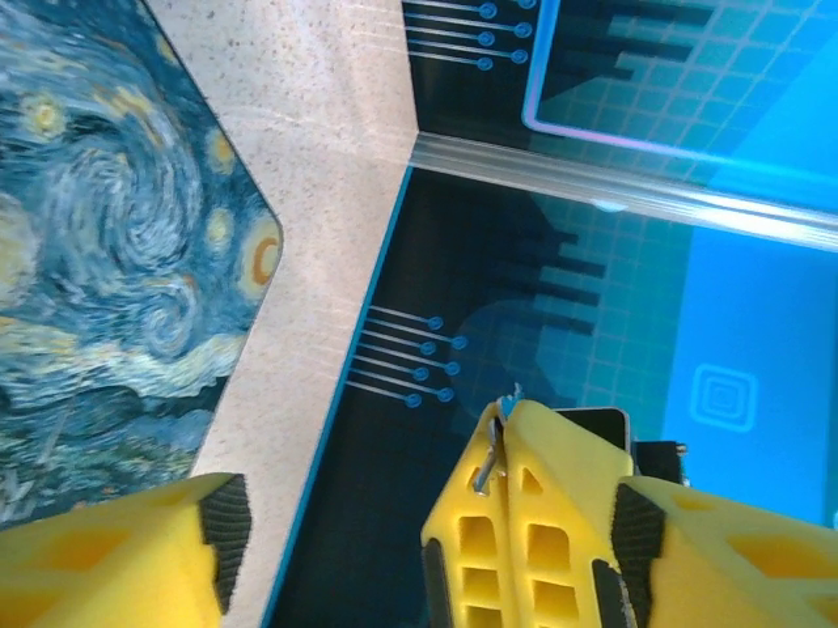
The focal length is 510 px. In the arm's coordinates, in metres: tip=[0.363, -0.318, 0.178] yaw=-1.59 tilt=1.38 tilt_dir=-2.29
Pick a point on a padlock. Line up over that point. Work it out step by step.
Padlock: at (540, 512)
Going straight down, the gripper lands at: (1, 381)
Offset right in the image ≈ 0.005 m
Offset up in the image ≈ -0.026 m
Image right, in the arm's axes = (cos(yaw), sin(yaw)) = (cos(-1.59), sin(-1.59)) = (-0.019, -1.000)
Image up, in the arm's axes = (-sin(yaw), cos(yaw)) = (1.000, -0.019)
Move = offset right × image right + offset up × image up = 0.005 × (-0.019, -1.000) + (-0.026) × (1.000, -0.019) = (-0.026, -0.005) m
New position = tip + move = (0.363, -0.318) + (-0.026, -0.005) = (0.337, -0.323) m
Distance to move = √((-0.026)² + (-0.005)²) = 0.026 m
Lined up before the move (within 0.02 m)? 0.026 ≥ 0.02, so no
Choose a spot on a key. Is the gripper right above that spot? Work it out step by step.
Key: at (483, 476)
Going straight down, the gripper lands at: (1, 381)
Offset right in the image ≈ 0.011 m
Offset up in the image ≈ -0.028 m
Image right, in the arm's axes = (cos(yaw), sin(yaw)) = (cos(-1.59), sin(-1.59)) = (-0.019, -1.000)
Image up, in the arm's axes = (-sin(yaw), cos(yaw)) = (1.000, -0.019)
Move = offset right × image right + offset up × image up = 0.011 × (-0.019, -1.000) + (-0.028) × (1.000, -0.019) = (-0.028, -0.010) m
New position = tip + move = (0.363, -0.318) + (-0.028, -0.010) = (0.335, -0.328) m
Distance to move = √((-0.028)² + (-0.010)²) = 0.030 m
Lined up (within 0.02 m)? 0.030 ≥ 0.02, so no
